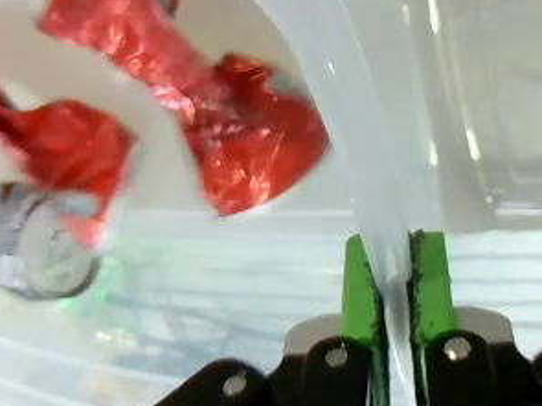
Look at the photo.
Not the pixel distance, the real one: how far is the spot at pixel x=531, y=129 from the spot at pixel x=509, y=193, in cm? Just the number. 4.6
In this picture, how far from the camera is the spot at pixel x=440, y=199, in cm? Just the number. 38.5
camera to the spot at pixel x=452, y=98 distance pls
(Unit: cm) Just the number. 34.3
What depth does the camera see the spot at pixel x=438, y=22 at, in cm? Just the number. 32.0
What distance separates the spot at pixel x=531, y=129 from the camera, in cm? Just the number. 33.7
